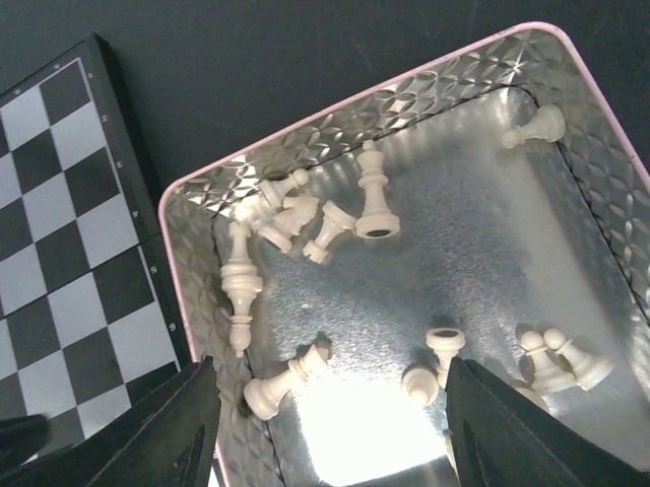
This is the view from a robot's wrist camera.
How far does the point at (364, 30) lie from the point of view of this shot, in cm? around 21.1 cm
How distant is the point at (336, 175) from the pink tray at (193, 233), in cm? around 7.5 cm
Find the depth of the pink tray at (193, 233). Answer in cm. around 18.6 cm
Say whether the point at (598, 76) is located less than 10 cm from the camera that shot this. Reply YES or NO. NO
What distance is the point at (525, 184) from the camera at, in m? around 0.176 m
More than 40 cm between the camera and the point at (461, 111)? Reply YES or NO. NO
